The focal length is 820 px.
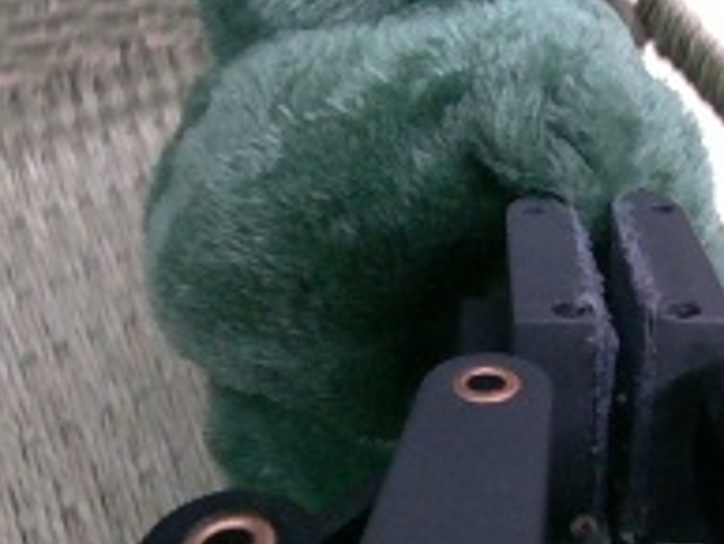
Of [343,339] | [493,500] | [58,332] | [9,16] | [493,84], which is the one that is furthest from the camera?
[9,16]

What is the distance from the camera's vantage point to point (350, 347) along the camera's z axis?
0.125m

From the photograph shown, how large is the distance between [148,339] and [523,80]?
20.1cm

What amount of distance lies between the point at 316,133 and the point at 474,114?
2.0cm

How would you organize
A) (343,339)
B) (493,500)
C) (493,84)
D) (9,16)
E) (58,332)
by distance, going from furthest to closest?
(9,16) > (58,332) > (343,339) > (493,84) > (493,500)

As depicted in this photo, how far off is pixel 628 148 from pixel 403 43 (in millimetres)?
35

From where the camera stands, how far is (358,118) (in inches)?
4.13

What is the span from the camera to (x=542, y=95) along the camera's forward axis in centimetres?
10.3

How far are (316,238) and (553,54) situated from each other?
4.0 cm

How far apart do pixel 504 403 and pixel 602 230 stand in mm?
51

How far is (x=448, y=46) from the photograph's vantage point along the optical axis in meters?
0.105

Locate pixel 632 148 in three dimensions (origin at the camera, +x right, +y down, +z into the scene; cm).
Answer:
(3.9, -1.8, 11.2)

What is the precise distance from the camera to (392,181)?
10.8 cm

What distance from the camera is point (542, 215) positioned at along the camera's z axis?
0.096 metres

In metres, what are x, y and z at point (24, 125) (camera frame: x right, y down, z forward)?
(-0.121, -0.055, 0.323)

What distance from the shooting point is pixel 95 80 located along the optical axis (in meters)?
0.333

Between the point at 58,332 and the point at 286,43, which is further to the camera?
the point at 58,332

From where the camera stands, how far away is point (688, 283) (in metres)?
0.081

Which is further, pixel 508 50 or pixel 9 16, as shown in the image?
pixel 9 16

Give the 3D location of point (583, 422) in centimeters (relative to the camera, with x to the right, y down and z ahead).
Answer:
(2.2, 1.5, 7.9)

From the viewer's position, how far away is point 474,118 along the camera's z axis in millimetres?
104

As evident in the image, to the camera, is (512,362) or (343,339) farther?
(343,339)
